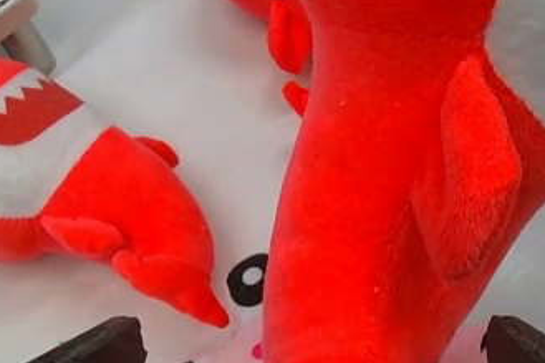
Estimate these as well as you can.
If the red shark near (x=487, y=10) and the white toothy grin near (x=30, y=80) were accidentally swapped, on which side of the red shark would the white toothy grin then be, right or left?
a) right b) left

a

If you stood behind the camera looking the way it points, which hand would be on the side of the white toothy grin: left or right?
a) left b) right

a

Which side of the photo is the red shark not on, left or right?
a) right b) left

b

